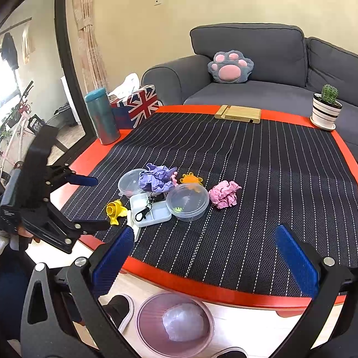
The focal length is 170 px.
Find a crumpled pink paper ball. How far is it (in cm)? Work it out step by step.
Pixel: (225, 194)
Edge pixels: (223, 180), (228, 207)
Apparent size = sqrt((228 - 223)^2 + (207 - 180)^2) = 27 px
Physical size: about 3.8 cm
Distance from the camera = focal length * physical size / apparent size = 170 * 3.8 / 27 = 23.9 cm
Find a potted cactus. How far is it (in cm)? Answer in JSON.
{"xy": [326, 109], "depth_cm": 34.4}
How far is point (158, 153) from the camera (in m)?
0.35
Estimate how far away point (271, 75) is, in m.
0.90
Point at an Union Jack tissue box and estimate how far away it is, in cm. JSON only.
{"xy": [138, 106], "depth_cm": 46.4}
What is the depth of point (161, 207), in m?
0.24
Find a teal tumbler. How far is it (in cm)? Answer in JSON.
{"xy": [102, 117], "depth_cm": 37.4}
